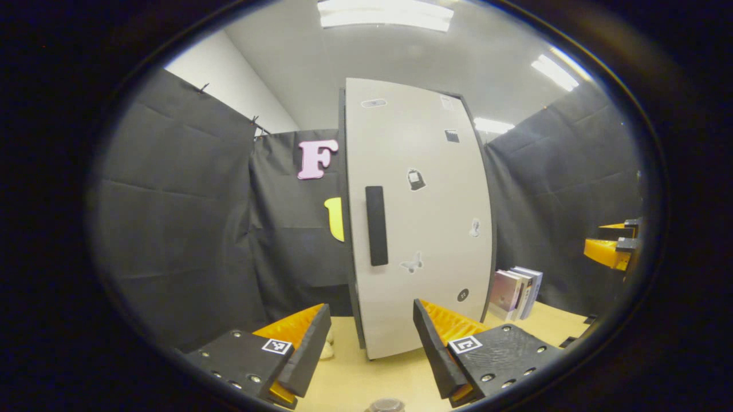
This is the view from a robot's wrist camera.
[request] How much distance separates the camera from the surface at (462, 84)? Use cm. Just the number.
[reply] 161.2
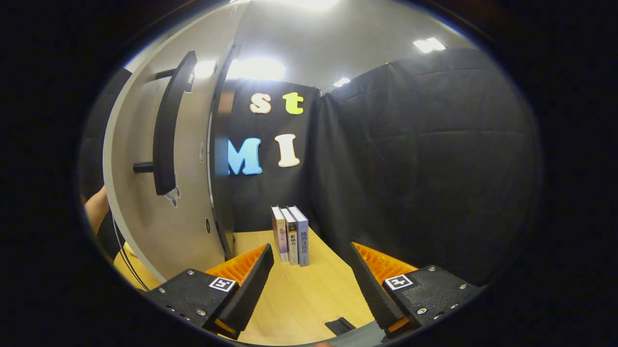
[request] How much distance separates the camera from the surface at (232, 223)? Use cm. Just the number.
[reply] 60.6
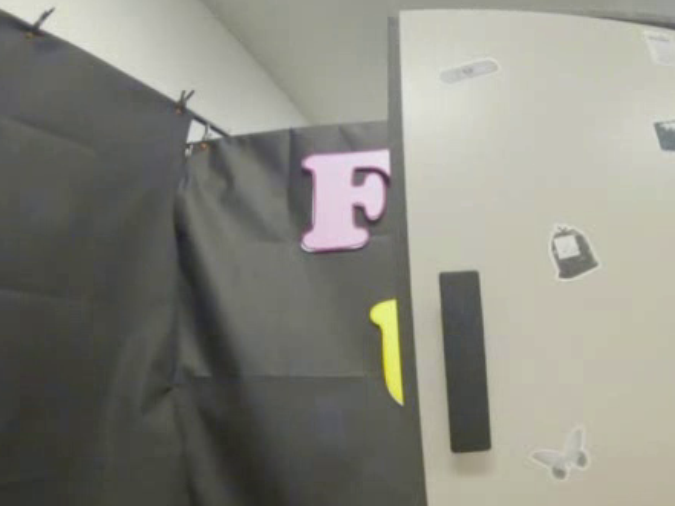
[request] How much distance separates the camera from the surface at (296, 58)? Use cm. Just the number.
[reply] 329.0
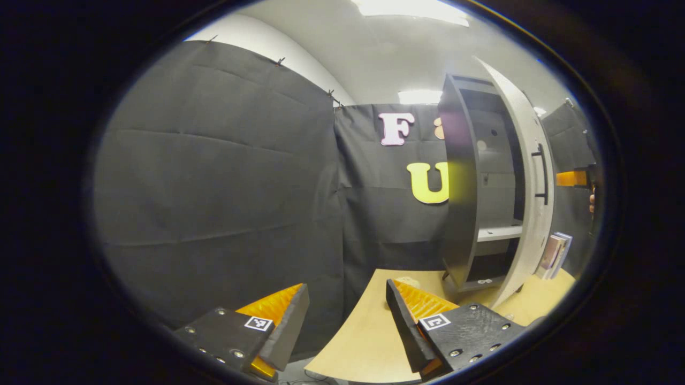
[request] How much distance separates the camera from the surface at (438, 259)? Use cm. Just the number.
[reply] 107.7
